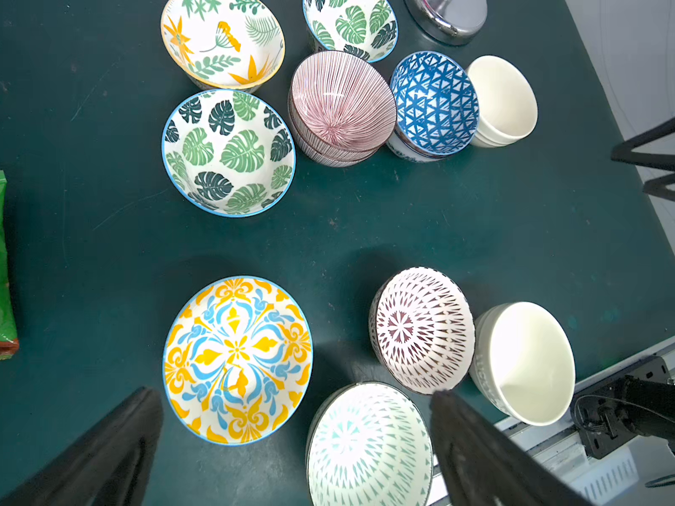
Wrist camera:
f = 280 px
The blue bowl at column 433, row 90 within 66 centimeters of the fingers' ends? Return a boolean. True
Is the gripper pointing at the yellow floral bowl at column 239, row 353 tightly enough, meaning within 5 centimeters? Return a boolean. False
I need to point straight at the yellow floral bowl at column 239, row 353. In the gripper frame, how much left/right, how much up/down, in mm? Shift 53 millimeters left and 119 millimeters down.
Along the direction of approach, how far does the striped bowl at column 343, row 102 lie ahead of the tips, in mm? I'd say 301 millimeters.
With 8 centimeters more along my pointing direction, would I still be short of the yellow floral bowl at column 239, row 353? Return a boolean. True
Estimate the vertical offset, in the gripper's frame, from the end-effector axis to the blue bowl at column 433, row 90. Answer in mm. Move 90 millimeters up.
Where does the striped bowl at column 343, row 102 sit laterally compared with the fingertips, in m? About 0.055 meters right, I think.
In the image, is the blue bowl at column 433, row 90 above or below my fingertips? The blue bowl at column 433, row 90 appears above the fingertips in the image.
